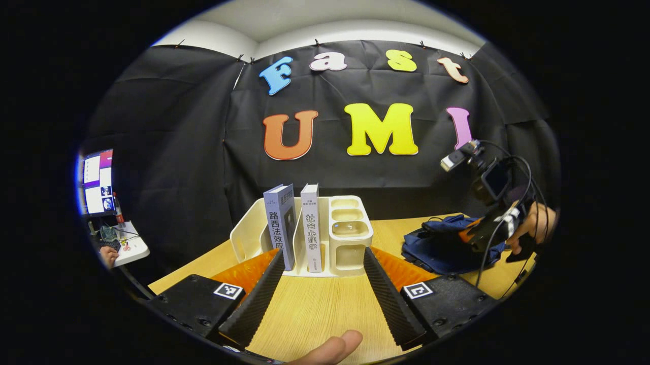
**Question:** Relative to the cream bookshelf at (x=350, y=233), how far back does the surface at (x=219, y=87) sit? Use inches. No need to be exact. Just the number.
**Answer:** 12

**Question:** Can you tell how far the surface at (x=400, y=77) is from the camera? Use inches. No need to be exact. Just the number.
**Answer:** 24

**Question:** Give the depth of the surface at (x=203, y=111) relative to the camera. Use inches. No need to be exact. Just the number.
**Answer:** 25

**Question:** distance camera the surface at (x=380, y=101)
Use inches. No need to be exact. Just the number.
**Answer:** 26

